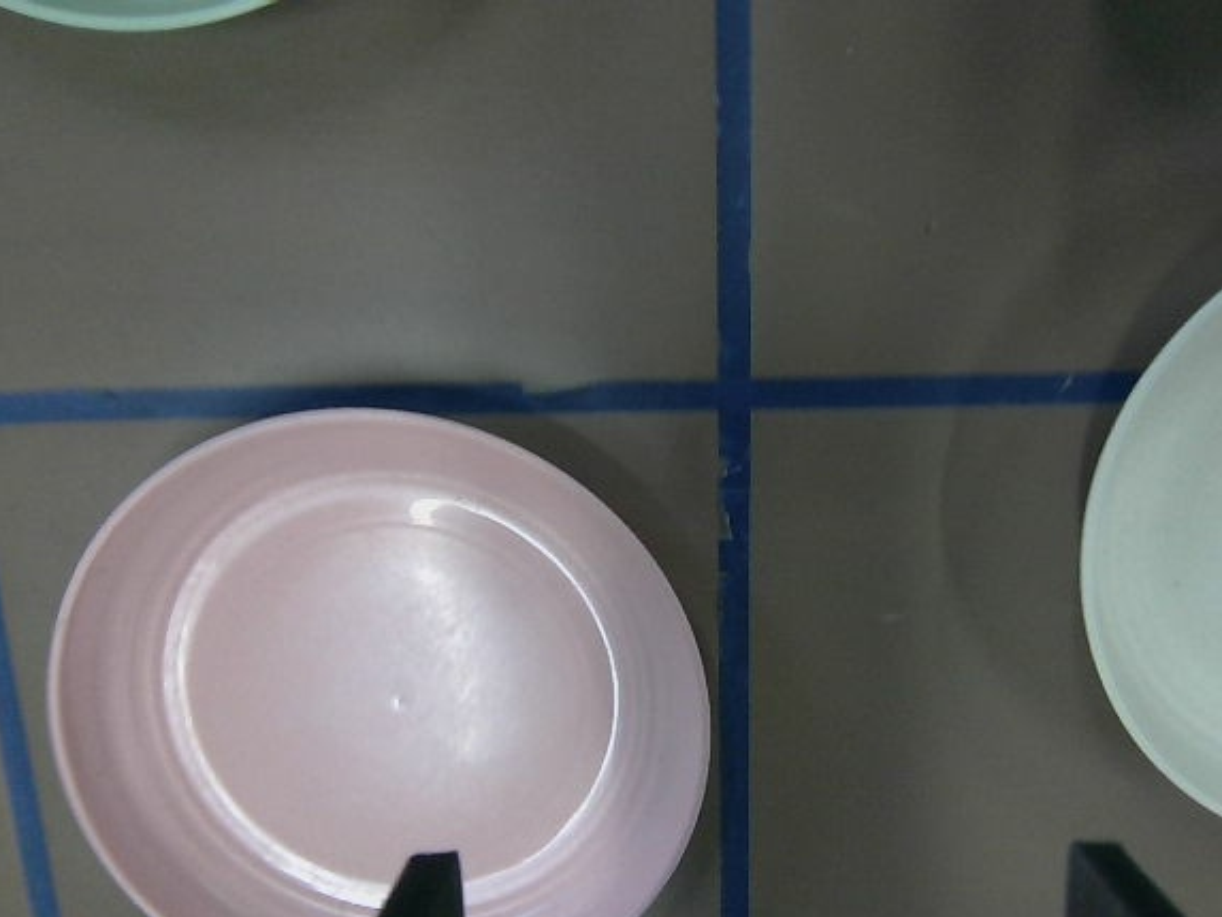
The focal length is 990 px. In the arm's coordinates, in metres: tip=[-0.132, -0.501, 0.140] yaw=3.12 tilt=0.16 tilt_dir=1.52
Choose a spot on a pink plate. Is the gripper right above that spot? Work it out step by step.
Pink plate: at (380, 706)
Where the gripper would land: (724, 580)
Offset right in the image ≈ -0.107 m
Offset up in the image ≈ -0.039 m
Image right, in the arm's axes = (cos(yaw), sin(yaw)) = (cos(3.12), sin(3.12)) = (-1.000, 0.022)
Image up, in the arm's axes = (-sin(yaw), cos(yaw)) = (-0.022, -1.000)
Move = offset right · image right + offset up · image up = -0.107 · (-1.000, 0.022) + (-0.039) · (-0.022, -1.000) = (0.108, 0.037) m
New position = tip + move = (-0.132, -0.501) + (0.108, 0.037) = (-0.024, -0.464) m
Distance to move = √(0.108² + 0.037²) = 0.114 m
Lined up (within 0.02 m)? 0.114 ≥ 0.02, so no
